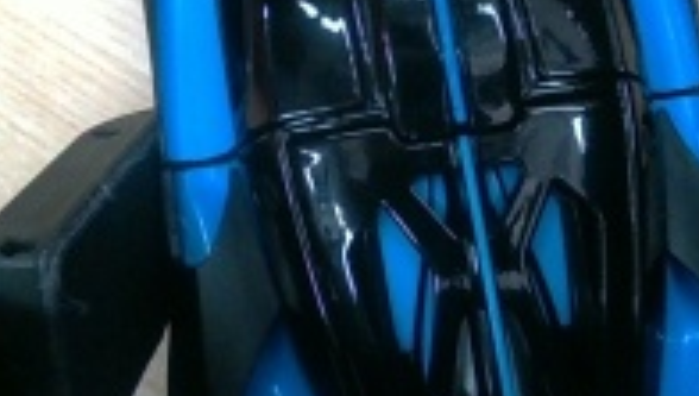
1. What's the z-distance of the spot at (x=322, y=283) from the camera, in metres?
0.068
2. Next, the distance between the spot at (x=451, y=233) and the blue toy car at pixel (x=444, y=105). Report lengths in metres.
0.011
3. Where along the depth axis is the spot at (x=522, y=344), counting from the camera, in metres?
0.066
